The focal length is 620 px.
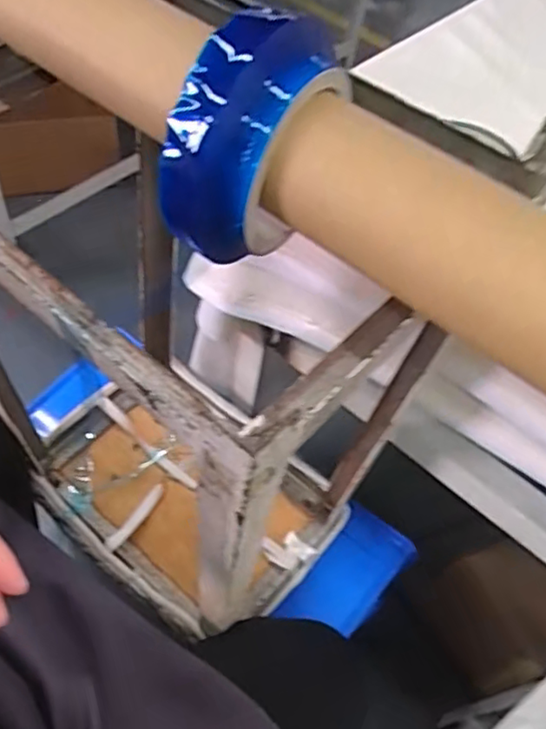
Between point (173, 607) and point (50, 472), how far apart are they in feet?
0.785

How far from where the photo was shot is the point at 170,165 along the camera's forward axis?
316 mm

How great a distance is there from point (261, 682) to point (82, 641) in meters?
0.299

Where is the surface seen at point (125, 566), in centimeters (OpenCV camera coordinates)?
(-16.9, 23.1, 66.7)

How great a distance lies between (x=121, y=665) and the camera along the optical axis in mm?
438

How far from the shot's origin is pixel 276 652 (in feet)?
2.214

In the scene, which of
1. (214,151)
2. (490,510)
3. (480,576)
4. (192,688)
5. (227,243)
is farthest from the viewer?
(480,576)

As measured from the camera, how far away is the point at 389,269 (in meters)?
0.288

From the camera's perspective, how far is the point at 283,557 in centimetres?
69.8

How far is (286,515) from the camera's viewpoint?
78.6 centimetres

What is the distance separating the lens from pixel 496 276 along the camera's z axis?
10.24 inches

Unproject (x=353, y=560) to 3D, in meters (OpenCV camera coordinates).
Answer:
(0.097, 0.242, 0.749)

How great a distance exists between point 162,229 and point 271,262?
5.03 inches

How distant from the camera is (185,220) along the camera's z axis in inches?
13.15

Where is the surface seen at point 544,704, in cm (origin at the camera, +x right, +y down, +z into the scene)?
(24.5, 31.0, 56.0)

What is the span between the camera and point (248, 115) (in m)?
0.293

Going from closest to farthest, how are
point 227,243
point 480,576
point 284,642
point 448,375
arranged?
point 227,243 < point 448,375 < point 284,642 < point 480,576

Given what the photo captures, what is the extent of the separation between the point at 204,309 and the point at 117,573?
31.3 centimetres

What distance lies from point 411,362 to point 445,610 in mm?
688

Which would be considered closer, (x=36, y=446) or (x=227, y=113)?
(x=227, y=113)

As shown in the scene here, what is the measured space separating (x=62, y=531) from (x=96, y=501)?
0.176ft

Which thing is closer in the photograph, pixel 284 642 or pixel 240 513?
pixel 240 513

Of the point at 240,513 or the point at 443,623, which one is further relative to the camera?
the point at 443,623
